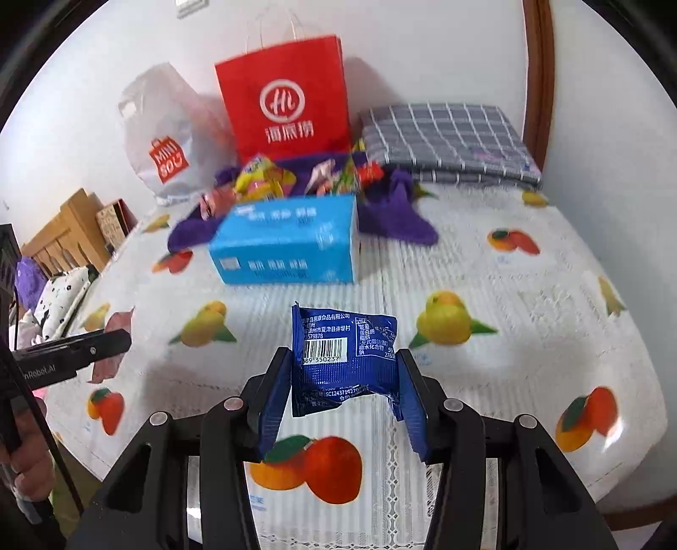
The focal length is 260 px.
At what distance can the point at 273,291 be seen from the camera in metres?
0.274

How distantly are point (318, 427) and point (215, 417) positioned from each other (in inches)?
5.09

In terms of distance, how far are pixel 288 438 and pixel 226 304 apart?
163 millimetres

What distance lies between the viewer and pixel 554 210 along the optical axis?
33.4 cm

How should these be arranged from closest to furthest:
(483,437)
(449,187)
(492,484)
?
(483,437)
(492,484)
(449,187)

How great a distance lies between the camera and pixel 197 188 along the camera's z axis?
48.1cm

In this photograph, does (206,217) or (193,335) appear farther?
(206,217)

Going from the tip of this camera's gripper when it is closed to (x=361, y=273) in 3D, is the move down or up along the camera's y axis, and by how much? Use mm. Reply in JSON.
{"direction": "up", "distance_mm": 51}

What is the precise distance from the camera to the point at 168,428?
0.057m

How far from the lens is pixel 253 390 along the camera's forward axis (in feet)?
0.268

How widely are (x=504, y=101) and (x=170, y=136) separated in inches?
29.23

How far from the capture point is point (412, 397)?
8.5cm

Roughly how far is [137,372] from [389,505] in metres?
0.278

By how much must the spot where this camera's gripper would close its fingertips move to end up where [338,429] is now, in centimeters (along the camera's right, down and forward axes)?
(-0.5, 6.8, 4.4)

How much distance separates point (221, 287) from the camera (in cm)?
28.7

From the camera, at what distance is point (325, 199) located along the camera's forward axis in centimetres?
27.7

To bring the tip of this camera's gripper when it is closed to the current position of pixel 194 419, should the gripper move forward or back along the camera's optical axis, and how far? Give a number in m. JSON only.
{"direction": "back", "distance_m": 0.061}

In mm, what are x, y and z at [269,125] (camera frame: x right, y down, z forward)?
(-141, -307, 412)

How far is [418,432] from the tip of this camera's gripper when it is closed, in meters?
0.062

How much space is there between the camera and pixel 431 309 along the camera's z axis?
0.777 feet

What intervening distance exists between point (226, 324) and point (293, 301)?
0.247 feet

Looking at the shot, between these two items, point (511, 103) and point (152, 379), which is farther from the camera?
point (511, 103)

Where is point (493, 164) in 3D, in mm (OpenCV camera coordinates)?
(260, -216, 365)

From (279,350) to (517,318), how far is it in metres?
0.225

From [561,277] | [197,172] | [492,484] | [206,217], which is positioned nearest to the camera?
[492,484]

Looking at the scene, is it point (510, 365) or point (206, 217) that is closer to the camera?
point (510, 365)

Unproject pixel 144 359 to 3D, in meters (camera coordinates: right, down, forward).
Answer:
(-0.223, 0.080, 0.222)
